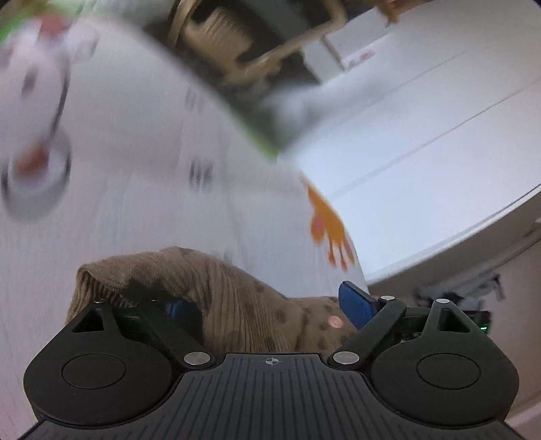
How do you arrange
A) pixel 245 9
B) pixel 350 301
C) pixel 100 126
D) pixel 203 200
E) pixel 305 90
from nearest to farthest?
pixel 350 301, pixel 100 126, pixel 203 200, pixel 245 9, pixel 305 90

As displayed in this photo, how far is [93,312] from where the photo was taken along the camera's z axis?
0.248ft

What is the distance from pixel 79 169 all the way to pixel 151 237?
81mm

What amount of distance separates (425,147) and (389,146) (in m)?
0.16

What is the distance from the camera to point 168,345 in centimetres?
6.5

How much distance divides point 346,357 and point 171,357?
0.05 meters

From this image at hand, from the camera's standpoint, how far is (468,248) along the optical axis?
0.71 m

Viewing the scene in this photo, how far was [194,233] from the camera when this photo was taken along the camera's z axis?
0.697 feet

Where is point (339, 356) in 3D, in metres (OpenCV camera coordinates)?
(0.018, 0.036, 0.062)

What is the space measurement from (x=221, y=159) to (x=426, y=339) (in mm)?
267

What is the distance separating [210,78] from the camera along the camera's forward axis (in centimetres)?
82.6

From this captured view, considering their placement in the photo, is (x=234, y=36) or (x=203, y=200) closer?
(x=203, y=200)

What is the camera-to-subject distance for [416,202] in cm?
79.7

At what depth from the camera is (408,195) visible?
82.4cm

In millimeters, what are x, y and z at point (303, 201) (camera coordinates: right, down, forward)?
(51, -41, 424)

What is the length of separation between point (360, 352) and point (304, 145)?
1333mm

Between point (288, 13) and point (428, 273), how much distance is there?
1.11 metres

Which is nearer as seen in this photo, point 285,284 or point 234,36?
point 285,284

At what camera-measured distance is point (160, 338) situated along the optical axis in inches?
2.66

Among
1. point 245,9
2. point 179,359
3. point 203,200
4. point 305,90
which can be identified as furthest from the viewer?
point 305,90

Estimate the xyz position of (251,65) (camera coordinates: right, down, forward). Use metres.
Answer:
(-0.084, -0.613, 0.831)

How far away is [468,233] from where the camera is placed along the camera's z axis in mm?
644

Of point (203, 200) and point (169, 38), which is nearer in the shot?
point (203, 200)
